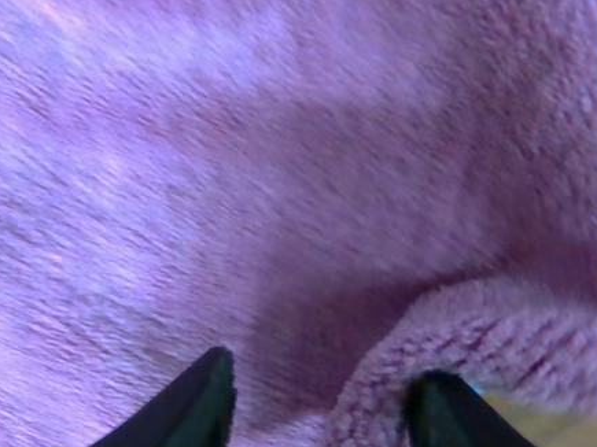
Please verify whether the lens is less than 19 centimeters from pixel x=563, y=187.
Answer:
yes
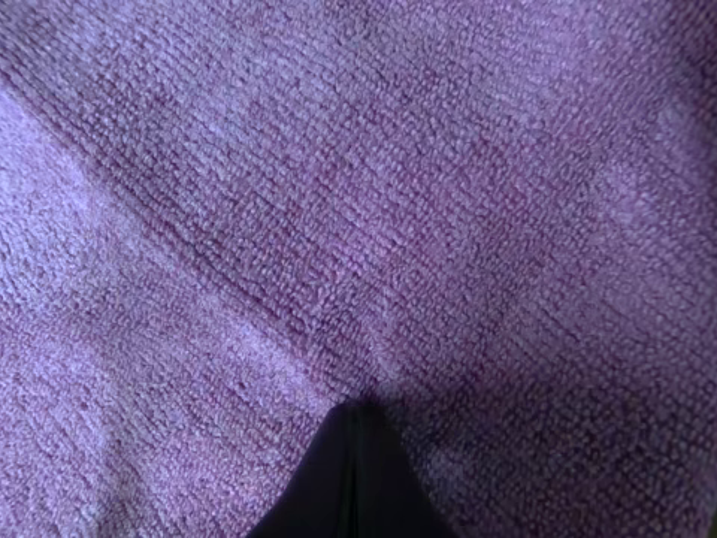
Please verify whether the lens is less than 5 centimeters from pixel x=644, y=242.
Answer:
no
